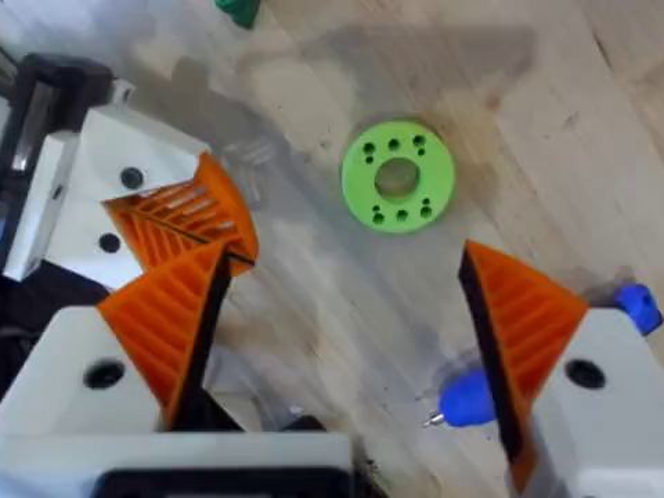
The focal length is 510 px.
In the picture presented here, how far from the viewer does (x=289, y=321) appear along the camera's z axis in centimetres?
47.3

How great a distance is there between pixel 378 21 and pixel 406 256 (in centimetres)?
19.4

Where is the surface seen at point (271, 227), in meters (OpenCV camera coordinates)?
(-0.052, -0.019, 0.440)

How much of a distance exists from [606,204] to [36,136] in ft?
1.371

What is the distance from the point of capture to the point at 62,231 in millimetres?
243

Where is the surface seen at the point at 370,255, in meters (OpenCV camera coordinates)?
(0.034, 0.005, 0.448)

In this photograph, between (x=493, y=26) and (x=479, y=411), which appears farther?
(x=479, y=411)

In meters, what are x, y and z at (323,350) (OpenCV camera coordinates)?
(-0.009, 0.097, 0.484)

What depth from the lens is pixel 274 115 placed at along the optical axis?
1.327 feet

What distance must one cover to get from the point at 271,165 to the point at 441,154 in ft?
0.453

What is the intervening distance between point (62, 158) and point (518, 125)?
331 millimetres

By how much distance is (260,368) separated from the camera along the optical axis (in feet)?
1.618

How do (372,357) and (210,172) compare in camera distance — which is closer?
(210,172)

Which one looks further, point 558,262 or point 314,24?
point 558,262

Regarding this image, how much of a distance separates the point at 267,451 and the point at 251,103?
0.347 metres

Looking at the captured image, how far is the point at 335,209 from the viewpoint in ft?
1.419

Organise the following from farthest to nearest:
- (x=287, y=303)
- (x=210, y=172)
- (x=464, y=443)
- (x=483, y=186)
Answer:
(x=464, y=443)
(x=287, y=303)
(x=483, y=186)
(x=210, y=172)

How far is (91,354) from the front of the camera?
0.119 meters

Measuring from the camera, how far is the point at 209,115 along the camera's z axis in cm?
40.5

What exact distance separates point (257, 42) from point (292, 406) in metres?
0.340

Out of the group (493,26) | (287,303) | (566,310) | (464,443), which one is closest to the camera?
(566,310)

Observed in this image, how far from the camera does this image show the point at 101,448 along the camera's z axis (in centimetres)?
9.5

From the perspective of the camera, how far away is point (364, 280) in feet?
1.498
